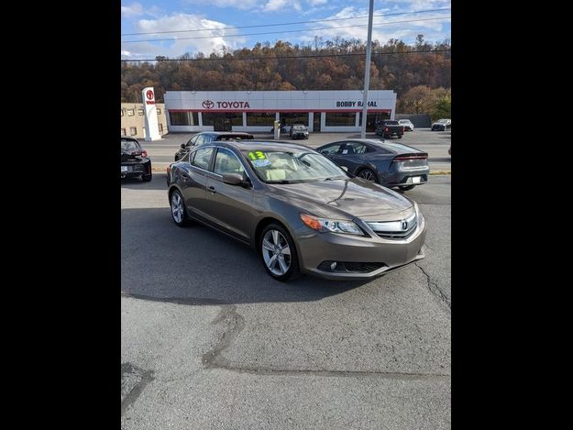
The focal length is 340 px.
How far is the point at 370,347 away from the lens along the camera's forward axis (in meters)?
2.74

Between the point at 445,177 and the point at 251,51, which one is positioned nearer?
the point at 445,177

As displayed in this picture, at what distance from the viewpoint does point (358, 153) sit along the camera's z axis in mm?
9482

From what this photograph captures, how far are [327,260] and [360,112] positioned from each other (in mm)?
46678

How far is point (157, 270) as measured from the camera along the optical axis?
13.9 ft

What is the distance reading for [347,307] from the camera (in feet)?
11.0

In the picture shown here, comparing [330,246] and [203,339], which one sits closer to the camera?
[203,339]

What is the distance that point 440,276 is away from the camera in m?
4.09

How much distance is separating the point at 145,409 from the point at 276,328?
1204 millimetres

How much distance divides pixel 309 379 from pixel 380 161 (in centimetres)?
729

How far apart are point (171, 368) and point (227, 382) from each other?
471mm

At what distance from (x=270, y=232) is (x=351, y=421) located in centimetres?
227

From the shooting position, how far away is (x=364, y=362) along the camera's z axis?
101 inches

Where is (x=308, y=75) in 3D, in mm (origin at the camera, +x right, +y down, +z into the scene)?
(4760, -30114, 73048)

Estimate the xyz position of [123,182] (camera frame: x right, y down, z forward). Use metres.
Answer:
(-5.40, -1.06, 11.18)

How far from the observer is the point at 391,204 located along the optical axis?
388cm

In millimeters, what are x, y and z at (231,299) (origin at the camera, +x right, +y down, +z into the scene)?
(-571, 875, 3504)

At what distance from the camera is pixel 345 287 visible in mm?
3767

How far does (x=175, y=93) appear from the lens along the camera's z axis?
47378 mm

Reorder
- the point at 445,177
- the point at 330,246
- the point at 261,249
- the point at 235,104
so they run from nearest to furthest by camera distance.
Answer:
1. the point at 330,246
2. the point at 261,249
3. the point at 445,177
4. the point at 235,104

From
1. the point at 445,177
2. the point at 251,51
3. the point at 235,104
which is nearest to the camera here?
the point at 445,177

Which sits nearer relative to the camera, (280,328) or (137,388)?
(137,388)

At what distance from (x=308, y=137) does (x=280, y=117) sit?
11376 millimetres
